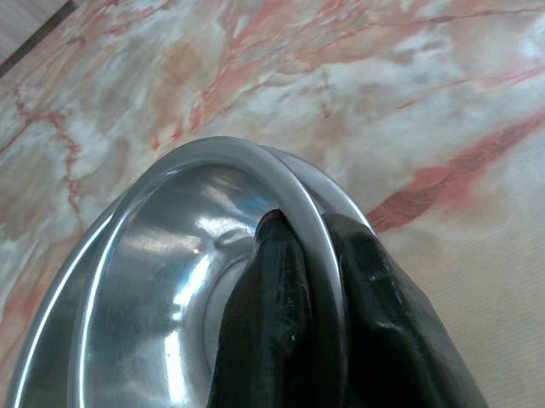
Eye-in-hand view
Question: How far off is the point at (13,19) from whoever took this picture?
1) 44.9 centimeters 2) 79.4 centimeters 3) 25.3 centimeters
Answer: 2

Question: How far is the point at (13,19) to the point at (391,148)?
1) 99.9 centimeters 2) 462.4 centimeters 3) 46.4 centimeters 4) 214.9 centimeters
Answer: 1

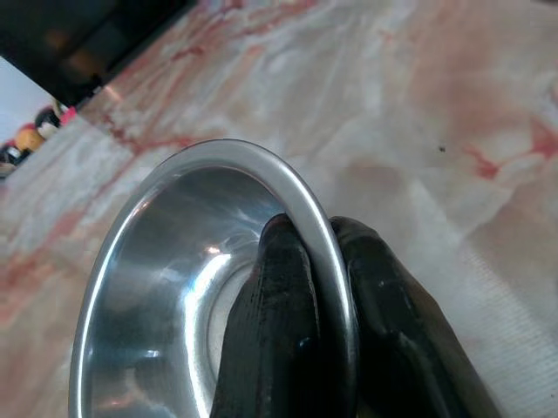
Question: How far off is the point at (411,291) from whoever took this picture?
1) 4.3 centimeters 2) 3.0 centimeters 3) 6.2 centimeters
Answer: 3

Question: How far is the point at (411,291) to the point at (392,182)?
1) 42.1 centimeters 2) 22.2 centimeters 3) 11.8 centimeters 4) 6.2 centimeters
Answer: 3

